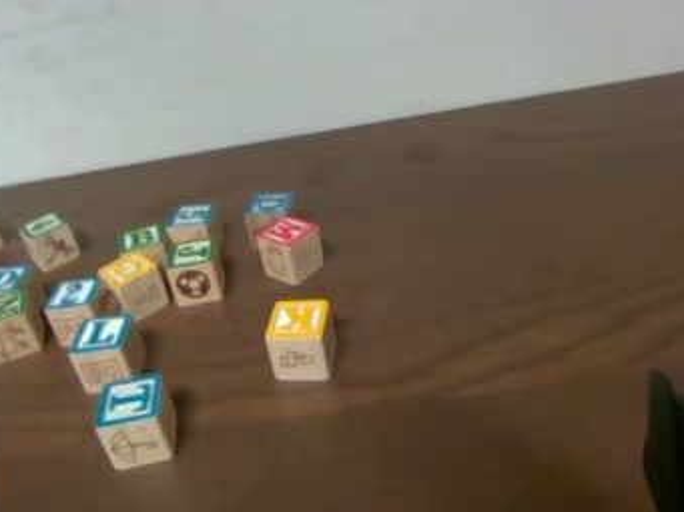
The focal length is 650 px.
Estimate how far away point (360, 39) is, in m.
0.584
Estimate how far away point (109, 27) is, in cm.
56.9
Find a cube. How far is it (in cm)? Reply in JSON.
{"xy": [109, 352], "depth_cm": 34.6}
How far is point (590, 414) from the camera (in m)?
0.295
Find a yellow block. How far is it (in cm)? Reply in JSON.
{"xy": [299, 318], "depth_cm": 34.1}
